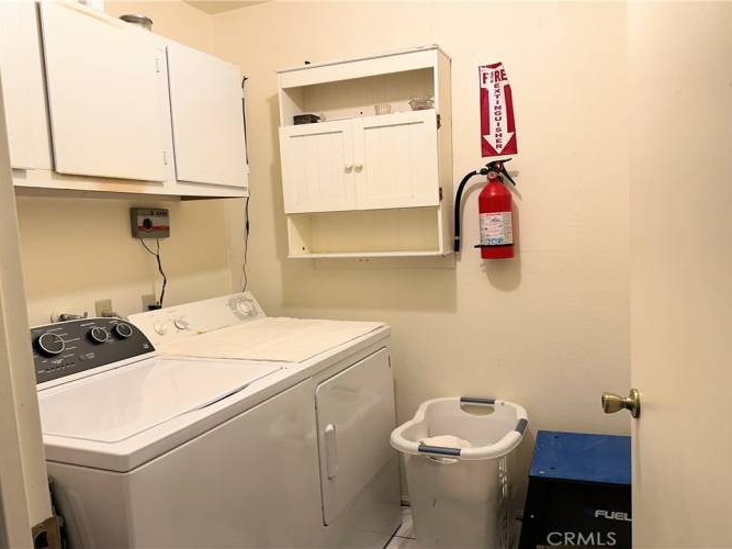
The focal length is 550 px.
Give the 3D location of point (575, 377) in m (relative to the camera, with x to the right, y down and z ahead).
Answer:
(0.88, 0.43, 2.33)

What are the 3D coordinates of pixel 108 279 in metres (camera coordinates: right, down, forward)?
(-1.02, 0.02, 2.13)

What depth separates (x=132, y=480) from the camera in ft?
3.46

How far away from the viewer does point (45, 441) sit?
1.13 metres

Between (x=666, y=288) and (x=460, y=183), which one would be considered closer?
(x=666, y=288)

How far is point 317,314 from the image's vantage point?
9.02 ft

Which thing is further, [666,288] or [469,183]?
[469,183]

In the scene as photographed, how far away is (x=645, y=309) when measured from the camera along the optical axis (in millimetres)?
991

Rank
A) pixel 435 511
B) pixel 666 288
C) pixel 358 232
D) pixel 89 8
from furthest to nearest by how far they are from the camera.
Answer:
pixel 358 232 > pixel 435 511 > pixel 89 8 > pixel 666 288

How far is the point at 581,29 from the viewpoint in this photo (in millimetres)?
2186

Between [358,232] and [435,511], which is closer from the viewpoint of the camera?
[435,511]

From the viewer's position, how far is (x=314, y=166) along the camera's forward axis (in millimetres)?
2419

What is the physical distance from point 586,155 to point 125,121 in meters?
1.74

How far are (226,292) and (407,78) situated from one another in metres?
1.41

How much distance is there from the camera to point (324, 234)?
270cm

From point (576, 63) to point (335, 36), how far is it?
1.09 m

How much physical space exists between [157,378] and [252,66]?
1772mm

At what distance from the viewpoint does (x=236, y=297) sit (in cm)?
261

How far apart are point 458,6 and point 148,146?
56.4 inches

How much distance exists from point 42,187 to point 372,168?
126 cm

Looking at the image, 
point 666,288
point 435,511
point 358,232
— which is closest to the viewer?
point 666,288

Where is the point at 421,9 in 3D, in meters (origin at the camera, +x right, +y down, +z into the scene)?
(0.24, -1.17, 2.41)

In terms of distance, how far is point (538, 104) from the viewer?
2.27 meters
